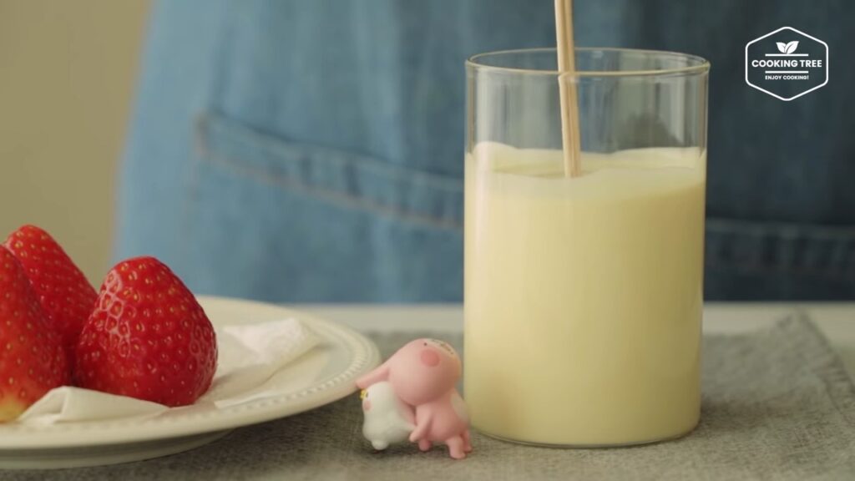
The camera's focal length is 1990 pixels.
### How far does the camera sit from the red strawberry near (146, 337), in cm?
59

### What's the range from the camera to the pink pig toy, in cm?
58

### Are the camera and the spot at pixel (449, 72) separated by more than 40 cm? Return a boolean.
true

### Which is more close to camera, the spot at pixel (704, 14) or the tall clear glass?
tall clear glass

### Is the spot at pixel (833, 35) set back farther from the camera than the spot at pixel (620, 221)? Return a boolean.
true

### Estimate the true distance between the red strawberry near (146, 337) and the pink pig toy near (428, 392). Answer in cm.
9

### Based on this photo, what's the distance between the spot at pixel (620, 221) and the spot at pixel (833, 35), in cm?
32

